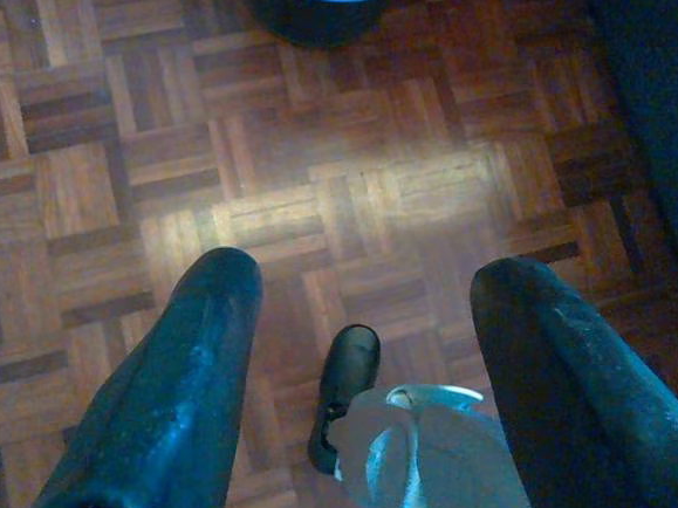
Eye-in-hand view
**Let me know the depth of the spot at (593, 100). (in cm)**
76.3 centimetres.

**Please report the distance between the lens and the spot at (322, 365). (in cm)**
66.4 centimetres.

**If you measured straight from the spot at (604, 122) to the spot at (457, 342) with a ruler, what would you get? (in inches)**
17.0 inches.

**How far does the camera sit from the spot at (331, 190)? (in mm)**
694 millimetres.

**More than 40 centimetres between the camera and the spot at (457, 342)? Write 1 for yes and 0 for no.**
1

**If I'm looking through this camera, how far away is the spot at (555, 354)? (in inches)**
2.7 inches.

